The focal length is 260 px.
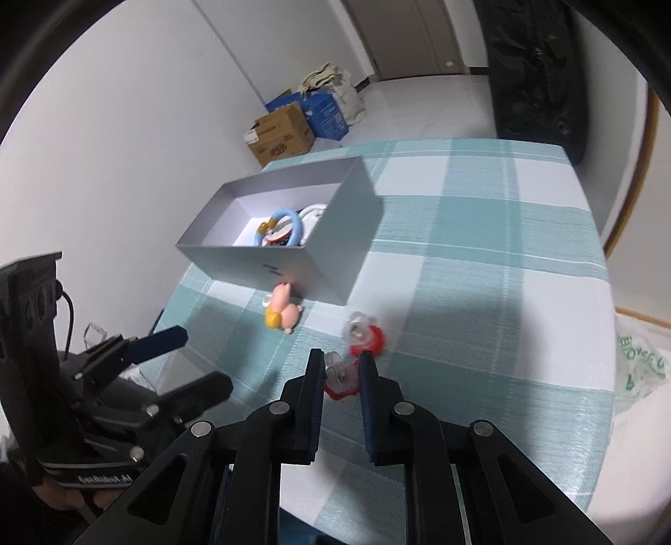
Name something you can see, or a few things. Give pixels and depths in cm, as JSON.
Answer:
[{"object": "grey open box", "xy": [336, 252], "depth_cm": 16.3}]

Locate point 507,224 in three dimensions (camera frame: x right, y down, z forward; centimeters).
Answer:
(12.6, -5.1, 16.5)

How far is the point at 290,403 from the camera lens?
81 mm

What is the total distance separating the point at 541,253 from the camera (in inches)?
5.55

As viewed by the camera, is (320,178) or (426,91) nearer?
(320,178)

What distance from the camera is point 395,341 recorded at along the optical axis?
6.12 inches

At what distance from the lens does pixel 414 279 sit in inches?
6.86

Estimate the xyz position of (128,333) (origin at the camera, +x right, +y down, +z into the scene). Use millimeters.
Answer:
(-876, 175, 779)

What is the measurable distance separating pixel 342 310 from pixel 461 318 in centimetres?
8.2

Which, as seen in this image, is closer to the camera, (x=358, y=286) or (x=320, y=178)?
(x=358, y=286)

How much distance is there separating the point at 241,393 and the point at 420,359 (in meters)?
0.132

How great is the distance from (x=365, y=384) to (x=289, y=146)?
118.0 cm

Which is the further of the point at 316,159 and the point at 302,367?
the point at 316,159

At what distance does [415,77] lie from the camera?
1652 millimetres

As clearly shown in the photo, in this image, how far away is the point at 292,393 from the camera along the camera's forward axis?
8.7 cm

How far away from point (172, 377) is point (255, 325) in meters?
0.119

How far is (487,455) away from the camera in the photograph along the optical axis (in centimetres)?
5.1

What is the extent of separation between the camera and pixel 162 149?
74.1 cm
